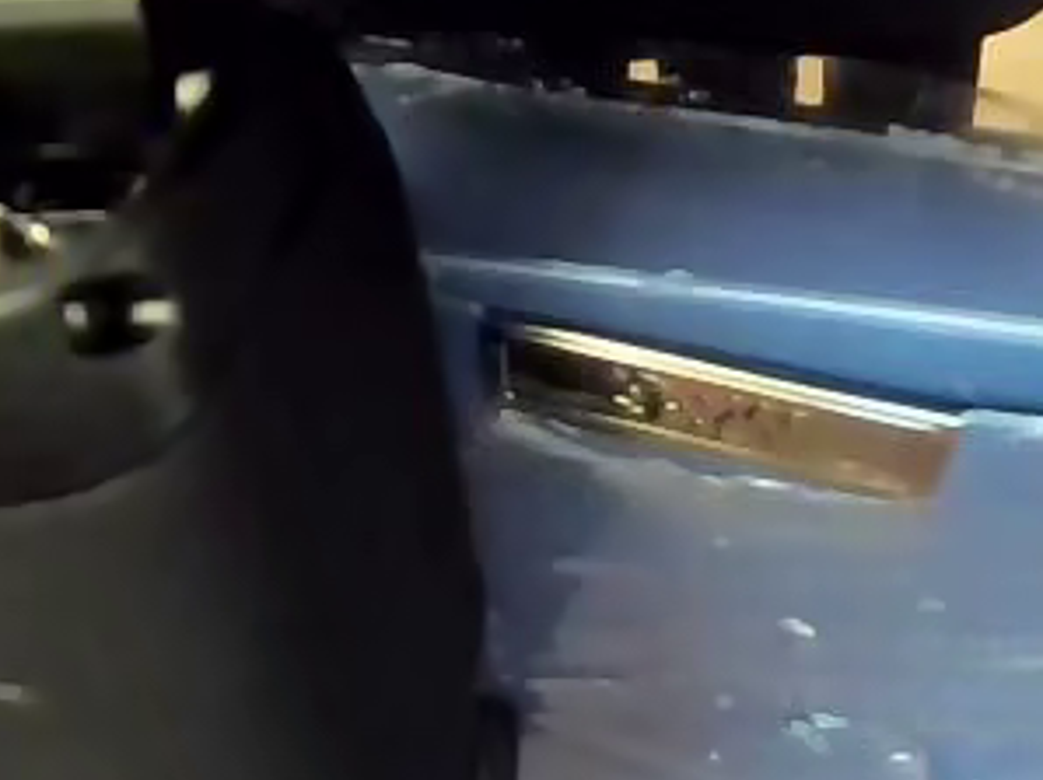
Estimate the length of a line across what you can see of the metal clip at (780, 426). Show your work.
Actual size ~ 3.1 cm
Opposite edges: (501, 364), (945, 463)
Size in the image = sqrt((945 - 501)**2 + (463 - 364)**2) = 455 px
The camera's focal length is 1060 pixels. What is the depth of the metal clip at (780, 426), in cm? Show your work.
Distance from the camera = focal length * actual size / size in the image = 1060 * 3.1 / 455 = 7.2 cm
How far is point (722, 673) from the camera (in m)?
0.092
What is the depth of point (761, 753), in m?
0.100
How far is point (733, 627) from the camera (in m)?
0.088
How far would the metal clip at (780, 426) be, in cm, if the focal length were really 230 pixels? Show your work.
Distance from the camera = focal length * actual size / size in the image = 230 * 3.1 / 455 = 1.6 cm
